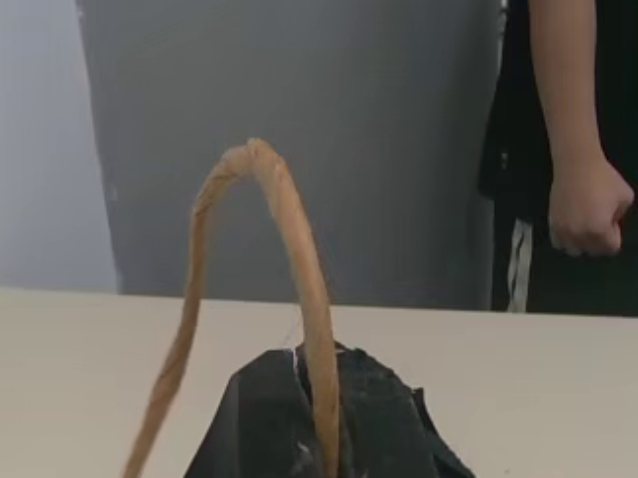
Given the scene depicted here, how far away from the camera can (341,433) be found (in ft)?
0.23

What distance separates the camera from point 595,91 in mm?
919

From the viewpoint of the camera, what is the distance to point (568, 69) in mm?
892

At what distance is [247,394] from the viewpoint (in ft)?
0.24

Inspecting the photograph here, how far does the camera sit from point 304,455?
67mm

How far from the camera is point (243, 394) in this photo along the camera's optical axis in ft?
0.24

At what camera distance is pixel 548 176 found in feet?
3.09

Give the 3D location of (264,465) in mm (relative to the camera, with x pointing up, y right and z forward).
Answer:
(-19, -5, 65)

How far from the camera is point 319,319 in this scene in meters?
0.07

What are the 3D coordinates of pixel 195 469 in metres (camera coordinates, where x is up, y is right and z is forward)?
(-0.021, -0.011, 0.068)

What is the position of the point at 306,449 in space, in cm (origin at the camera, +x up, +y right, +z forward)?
(-1.9, -0.1, 6.7)

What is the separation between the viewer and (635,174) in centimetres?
93.5
